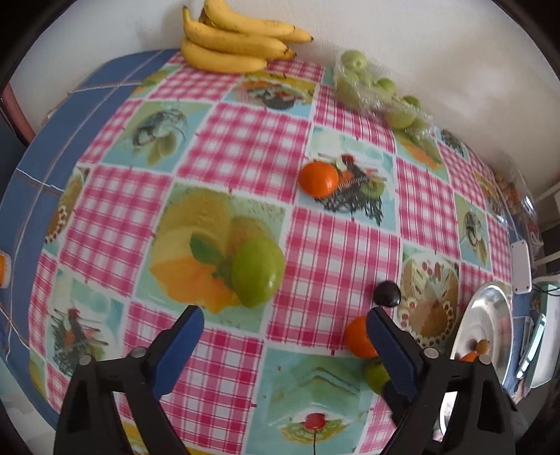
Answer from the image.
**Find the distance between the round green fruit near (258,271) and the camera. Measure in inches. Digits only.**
5.8

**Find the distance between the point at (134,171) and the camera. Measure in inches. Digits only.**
7.1

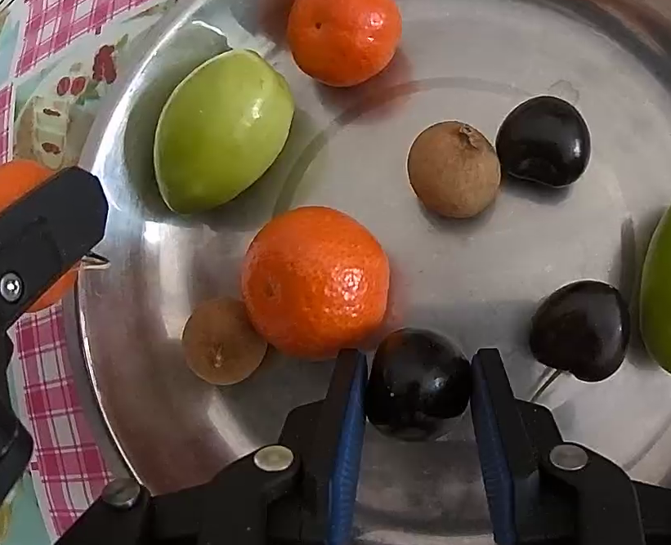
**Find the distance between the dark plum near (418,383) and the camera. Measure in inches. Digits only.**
4.2

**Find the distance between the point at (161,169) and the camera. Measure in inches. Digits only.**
5.8

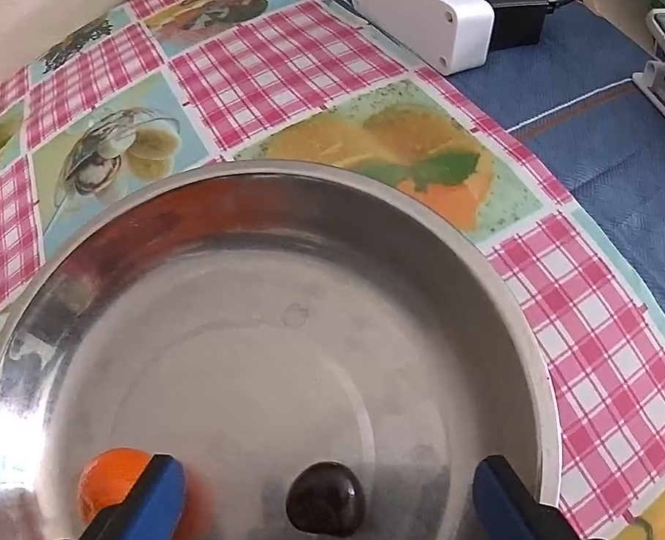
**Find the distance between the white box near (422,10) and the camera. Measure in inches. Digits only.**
9.2

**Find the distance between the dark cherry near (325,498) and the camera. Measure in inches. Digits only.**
5.1

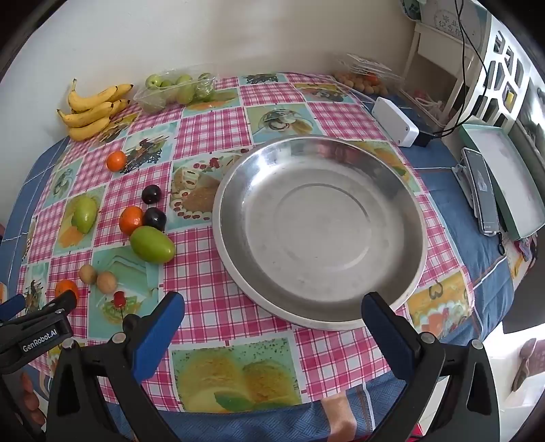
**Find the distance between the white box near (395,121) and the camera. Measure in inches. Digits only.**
11.5

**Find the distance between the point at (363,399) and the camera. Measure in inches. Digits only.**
5.4

